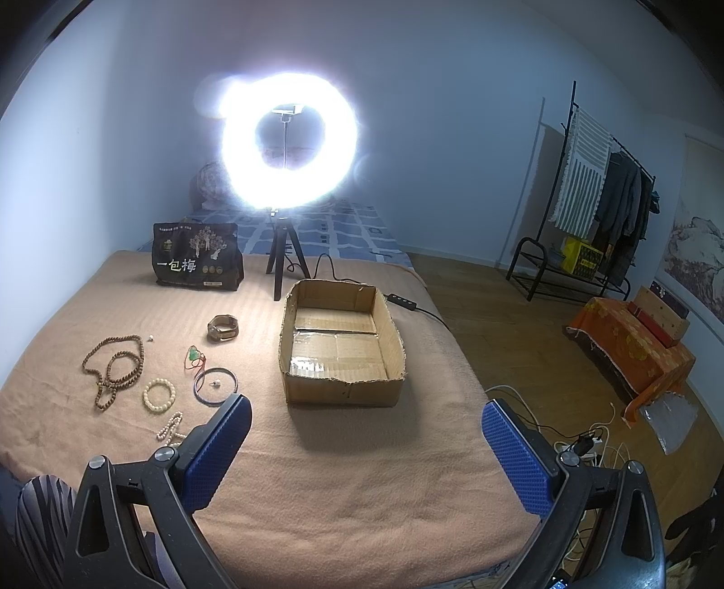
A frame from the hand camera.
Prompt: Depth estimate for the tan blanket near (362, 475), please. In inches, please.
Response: 11.6 inches

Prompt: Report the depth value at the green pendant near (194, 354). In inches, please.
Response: 15.8 inches

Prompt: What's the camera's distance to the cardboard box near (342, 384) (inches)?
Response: 13.5 inches

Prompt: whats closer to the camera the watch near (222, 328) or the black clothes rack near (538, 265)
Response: the watch

